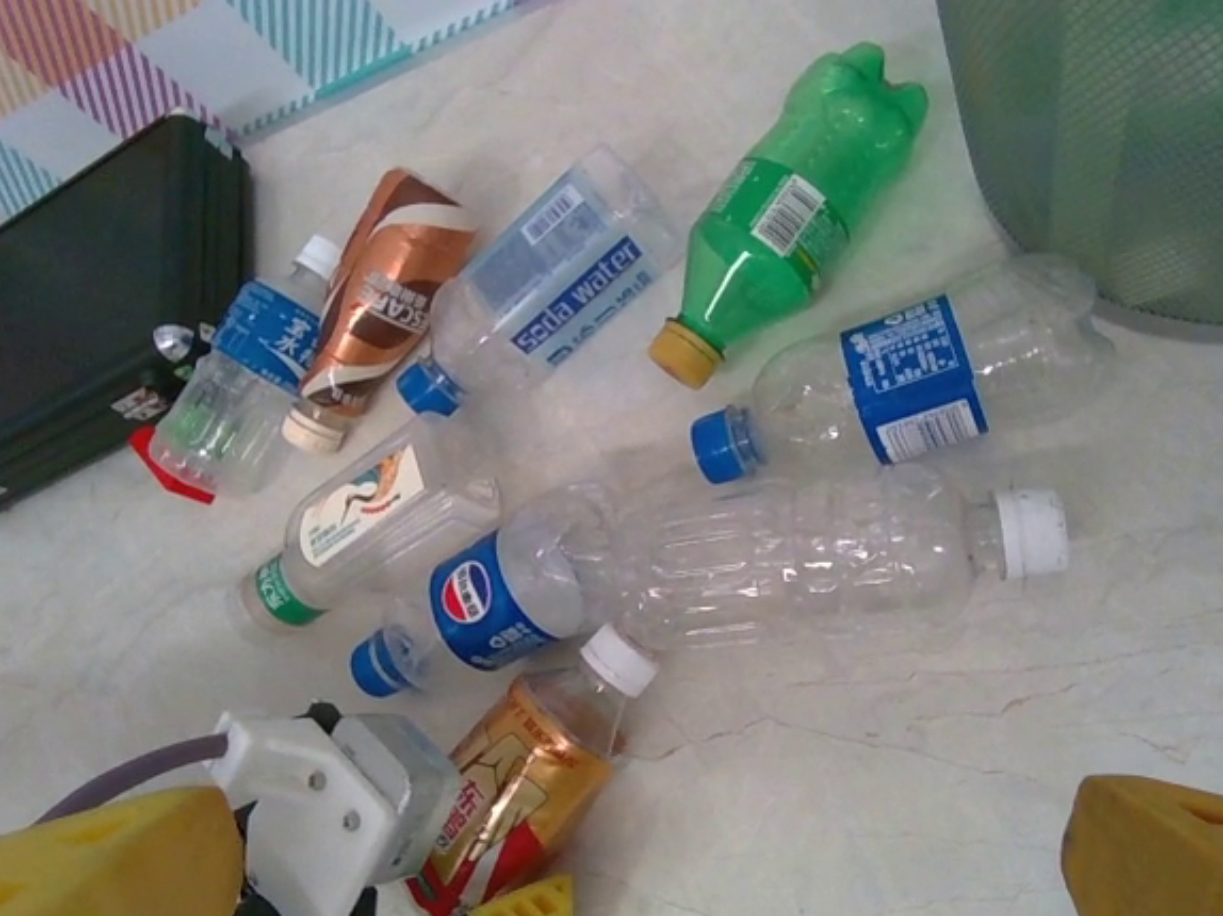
- If a scanner read this picture from top to bottom, which of the blue-capped bottle at (x=902, y=384) or the orange-labelled bottle at (x=523, y=776) would get scanned last?
- The orange-labelled bottle.
- In a mirror-image copy of this photo, is the orange-labelled bottle at (x=523, y=776) to the left or right of the blue-capped bottle at (x=902, y=384)?
- Right.
- If a zoomed-in crop is centered on the blue-capped bottle at (x=902, y=384) and I want it on the orange-labelled bottle at (x=523, y=776) instead, which way do I slide the crop, right or left?
- Left.
